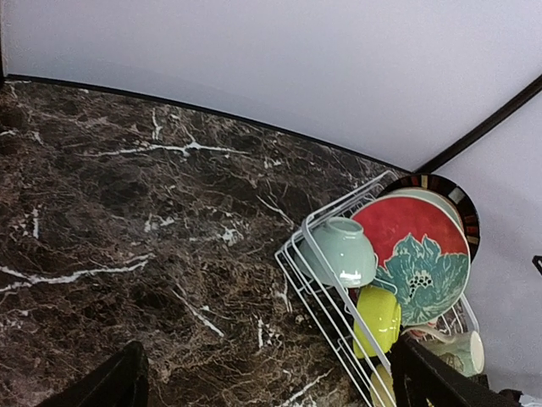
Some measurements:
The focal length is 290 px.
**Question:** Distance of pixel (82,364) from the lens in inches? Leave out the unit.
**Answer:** 9.2

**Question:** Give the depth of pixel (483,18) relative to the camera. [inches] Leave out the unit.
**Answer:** 15.6

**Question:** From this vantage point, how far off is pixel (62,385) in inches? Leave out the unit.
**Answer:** 8.3

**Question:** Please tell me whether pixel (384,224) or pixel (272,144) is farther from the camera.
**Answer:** pixel (272,144)

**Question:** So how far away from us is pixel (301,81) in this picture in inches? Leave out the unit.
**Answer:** 20.9

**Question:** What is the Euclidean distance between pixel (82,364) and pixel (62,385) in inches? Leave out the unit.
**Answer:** 1.4

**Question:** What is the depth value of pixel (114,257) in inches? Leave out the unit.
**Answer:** 12.3

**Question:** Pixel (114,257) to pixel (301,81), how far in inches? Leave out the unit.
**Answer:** 17.7

